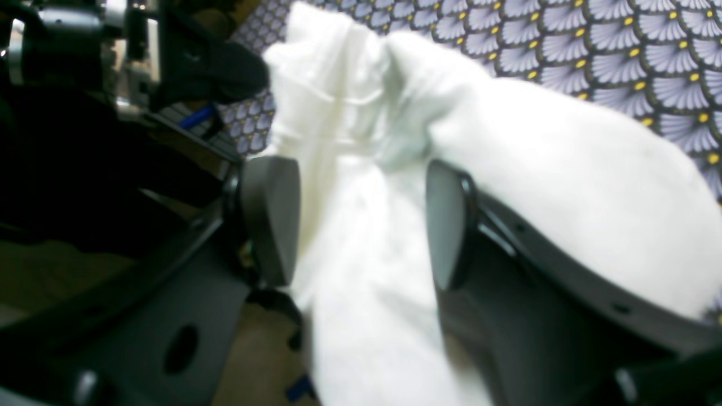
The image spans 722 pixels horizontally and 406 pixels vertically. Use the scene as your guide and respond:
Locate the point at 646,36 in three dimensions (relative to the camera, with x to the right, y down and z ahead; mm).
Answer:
(172, -101, 184)

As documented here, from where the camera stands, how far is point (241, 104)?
38.6cm

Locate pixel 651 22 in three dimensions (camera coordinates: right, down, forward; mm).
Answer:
(177, -111, 185)

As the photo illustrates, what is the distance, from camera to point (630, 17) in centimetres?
19.3

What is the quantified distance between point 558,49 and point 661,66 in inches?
2.31

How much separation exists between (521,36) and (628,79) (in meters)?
0.08

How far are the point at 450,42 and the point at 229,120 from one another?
0.27 metres

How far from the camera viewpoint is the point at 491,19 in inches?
9.90

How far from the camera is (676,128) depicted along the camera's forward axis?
0.16 metres

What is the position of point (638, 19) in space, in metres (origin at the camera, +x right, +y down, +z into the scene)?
(0.173, -0.115, 0.190)

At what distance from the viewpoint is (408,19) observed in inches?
11.98

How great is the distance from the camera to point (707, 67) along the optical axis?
0.530 ft

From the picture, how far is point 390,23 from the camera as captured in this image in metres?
0.32

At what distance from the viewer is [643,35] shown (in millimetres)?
185

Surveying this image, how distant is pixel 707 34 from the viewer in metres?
0.17

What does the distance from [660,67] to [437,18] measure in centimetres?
17.6
